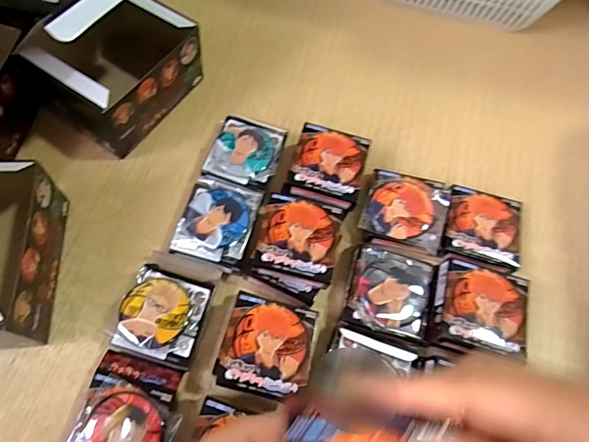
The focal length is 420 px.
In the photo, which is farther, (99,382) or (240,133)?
(240,133)

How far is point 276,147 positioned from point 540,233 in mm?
270

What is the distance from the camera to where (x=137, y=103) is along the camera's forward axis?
0.373 metres

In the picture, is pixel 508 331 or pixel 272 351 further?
pixel 508 331

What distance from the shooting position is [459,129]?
0.478 metres

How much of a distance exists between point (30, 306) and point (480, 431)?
0.299 metres

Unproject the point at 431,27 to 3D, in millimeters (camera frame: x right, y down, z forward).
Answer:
(171, -244, 553)

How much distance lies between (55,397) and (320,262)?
0.778ft

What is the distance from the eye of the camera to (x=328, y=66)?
19.29 inches

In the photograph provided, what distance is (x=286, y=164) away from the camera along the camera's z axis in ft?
1.266

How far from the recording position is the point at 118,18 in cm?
42.9

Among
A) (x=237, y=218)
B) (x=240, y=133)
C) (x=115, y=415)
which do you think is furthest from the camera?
(x=240, y=133)

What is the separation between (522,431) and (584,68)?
0.535 metres

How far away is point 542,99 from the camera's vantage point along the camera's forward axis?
0.510 m

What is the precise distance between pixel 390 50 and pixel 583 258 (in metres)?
0.301

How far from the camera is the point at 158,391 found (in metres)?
0.305

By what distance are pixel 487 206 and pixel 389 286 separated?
0.441 ft

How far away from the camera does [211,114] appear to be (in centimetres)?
43.9

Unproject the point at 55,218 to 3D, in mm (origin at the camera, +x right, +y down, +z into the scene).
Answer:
(-209, -3, 342)

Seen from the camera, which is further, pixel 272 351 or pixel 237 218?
pixel 237 218

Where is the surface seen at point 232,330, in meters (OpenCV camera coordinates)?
(-0.048, 0.083, 0.313)

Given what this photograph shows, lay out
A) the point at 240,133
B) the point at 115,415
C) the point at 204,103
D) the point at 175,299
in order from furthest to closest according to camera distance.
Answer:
the point at 204,103
the point at 240,133
the point at 175,299
the point at 115,415

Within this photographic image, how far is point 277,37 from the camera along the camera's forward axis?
0.500 m
